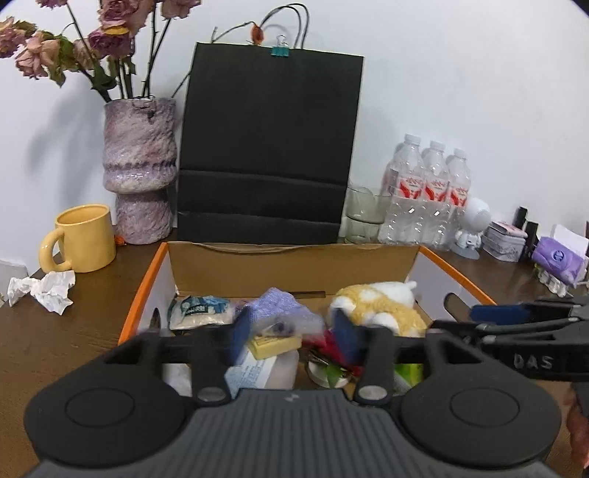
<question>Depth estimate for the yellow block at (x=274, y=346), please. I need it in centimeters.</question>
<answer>15.7</answer>
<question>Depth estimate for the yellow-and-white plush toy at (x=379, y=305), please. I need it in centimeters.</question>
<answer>22.9</answer>
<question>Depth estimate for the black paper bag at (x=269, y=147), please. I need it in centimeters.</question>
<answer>37.4</answer>
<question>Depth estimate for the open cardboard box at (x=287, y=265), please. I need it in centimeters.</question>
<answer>31.1</answer>
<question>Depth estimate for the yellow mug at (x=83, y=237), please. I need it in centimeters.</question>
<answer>29.4</answer>
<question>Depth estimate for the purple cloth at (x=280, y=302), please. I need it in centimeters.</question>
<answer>28.6</answer>
